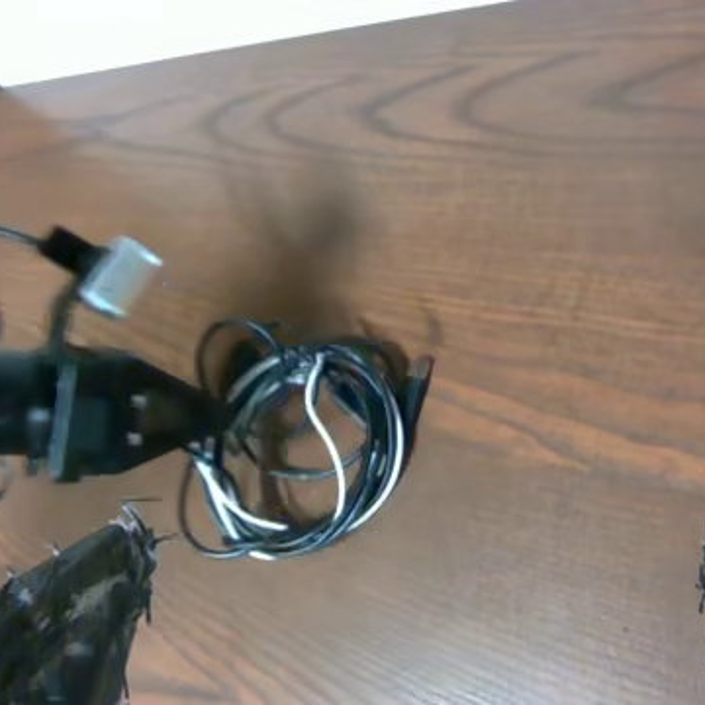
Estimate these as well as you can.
Centering the tool tip on the wooden side board at (680, 212) calls for a sideways translation of 154 mm right.
The photo places the wooden side board at (680, 212) at a depth of 363 mm.
